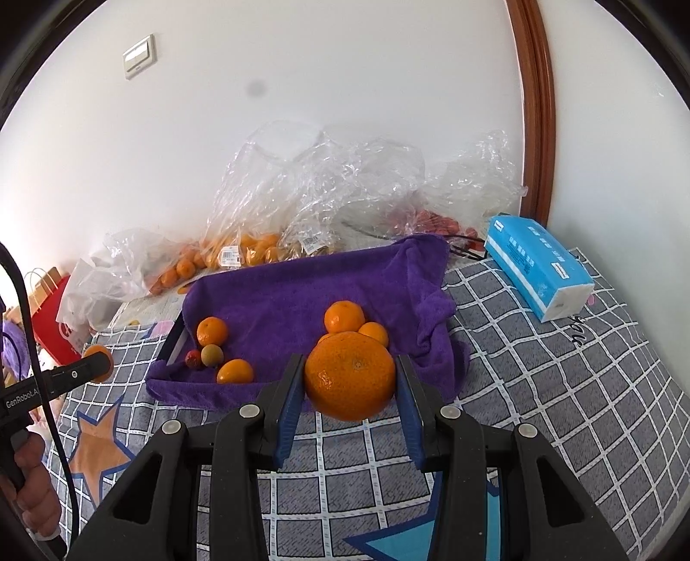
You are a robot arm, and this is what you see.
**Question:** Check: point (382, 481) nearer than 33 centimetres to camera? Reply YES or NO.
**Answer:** YES.

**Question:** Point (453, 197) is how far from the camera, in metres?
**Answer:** 0.417

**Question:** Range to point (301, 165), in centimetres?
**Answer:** 41.6

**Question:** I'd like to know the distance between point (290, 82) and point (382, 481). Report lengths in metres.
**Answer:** 0.567

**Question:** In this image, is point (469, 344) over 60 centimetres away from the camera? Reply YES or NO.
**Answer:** NO.

